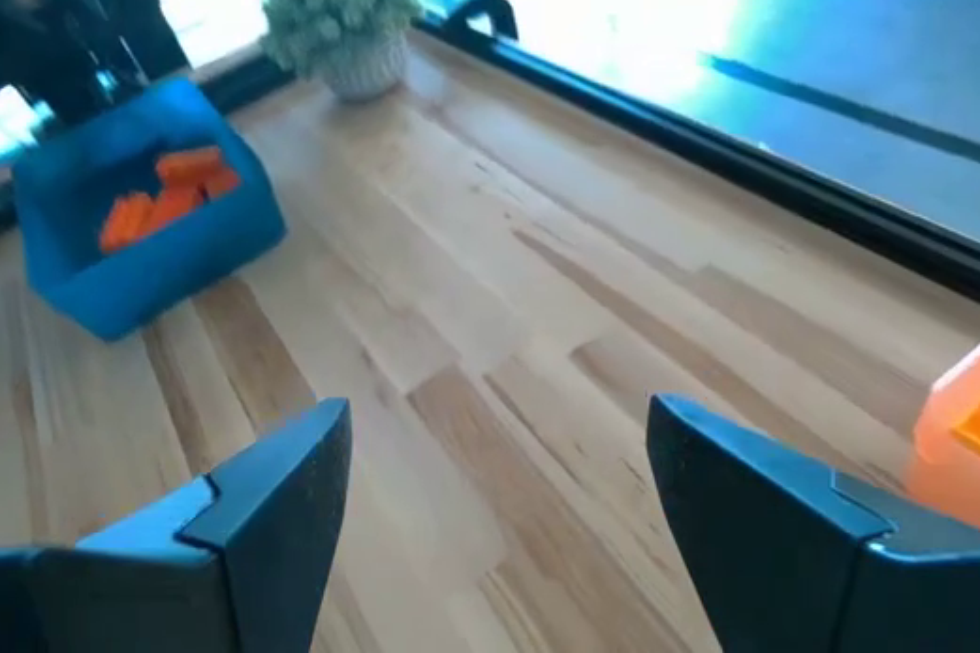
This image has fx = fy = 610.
- Before grasping the blue tray at (111, 288), does the gripper need to go left? Format: JSON
- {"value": true}
- Ignoring left-right and up-down, how far ahead of the fingers along the tool axis is the blue tray at (111, 288) in m? Format: JSON
- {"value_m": 0.328}
